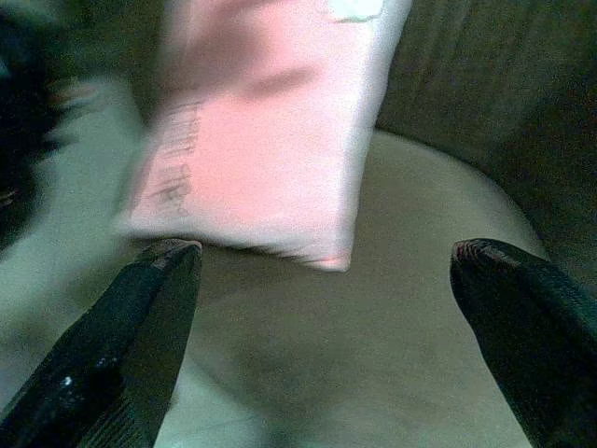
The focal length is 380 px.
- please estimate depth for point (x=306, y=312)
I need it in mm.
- 430 millimetres
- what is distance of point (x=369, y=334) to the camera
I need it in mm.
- 430 millimetres
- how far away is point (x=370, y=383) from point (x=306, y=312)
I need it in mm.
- 101 millimetres
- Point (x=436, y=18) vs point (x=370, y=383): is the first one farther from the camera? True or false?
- True
